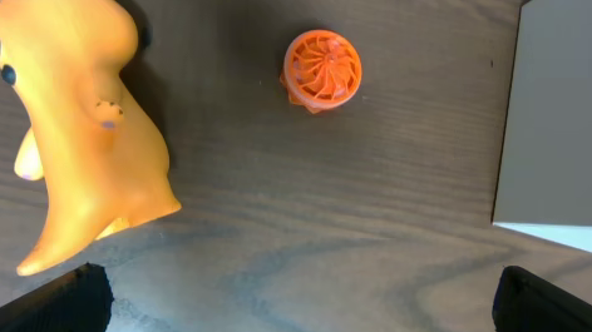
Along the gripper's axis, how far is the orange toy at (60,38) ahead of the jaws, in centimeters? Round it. 12 centimeters along the approach axis.
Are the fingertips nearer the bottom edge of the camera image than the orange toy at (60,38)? Yes.
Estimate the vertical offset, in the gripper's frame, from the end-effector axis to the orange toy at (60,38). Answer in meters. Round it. You'd move 0.03 meters up.
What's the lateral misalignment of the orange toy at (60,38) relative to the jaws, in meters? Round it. Best guess: 0.11 meters left.
